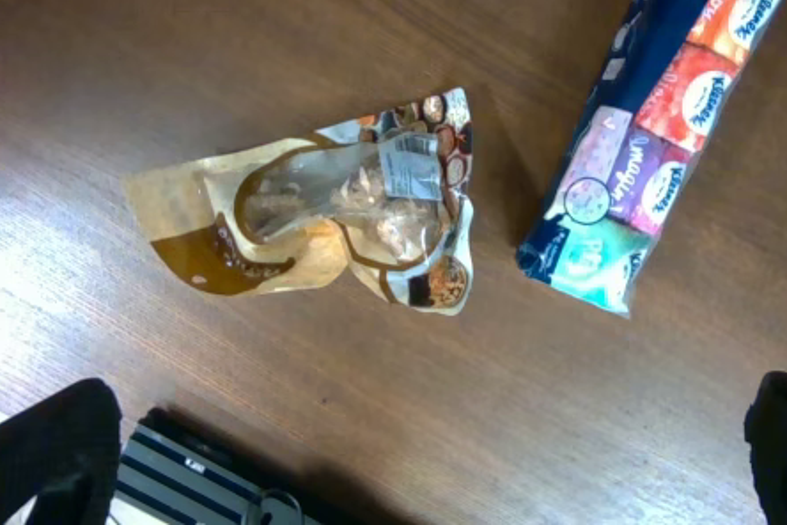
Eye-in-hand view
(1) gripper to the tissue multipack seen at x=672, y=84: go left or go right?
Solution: Right.
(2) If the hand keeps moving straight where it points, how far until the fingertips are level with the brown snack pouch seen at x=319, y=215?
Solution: About 24.2 cm.
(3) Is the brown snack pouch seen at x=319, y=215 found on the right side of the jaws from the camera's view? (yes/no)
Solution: No.
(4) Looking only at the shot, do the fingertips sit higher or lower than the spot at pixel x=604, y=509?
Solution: Higher.
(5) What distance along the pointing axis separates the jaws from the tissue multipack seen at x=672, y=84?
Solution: About 24.9 cm.
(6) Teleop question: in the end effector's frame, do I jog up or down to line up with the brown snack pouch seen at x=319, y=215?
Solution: Down.
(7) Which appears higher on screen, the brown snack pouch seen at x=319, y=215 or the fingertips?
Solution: The brown snack pouch seen at x=319, y=215.
